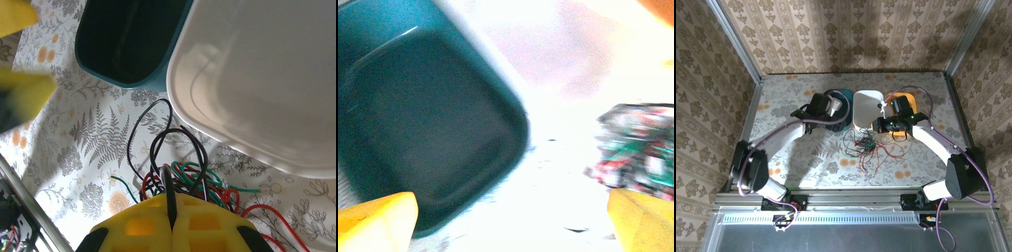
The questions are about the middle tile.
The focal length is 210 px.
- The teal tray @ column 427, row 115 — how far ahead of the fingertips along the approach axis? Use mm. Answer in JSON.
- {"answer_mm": 159}
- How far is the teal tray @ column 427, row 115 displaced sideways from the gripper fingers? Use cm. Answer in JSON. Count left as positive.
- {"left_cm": 10.0}
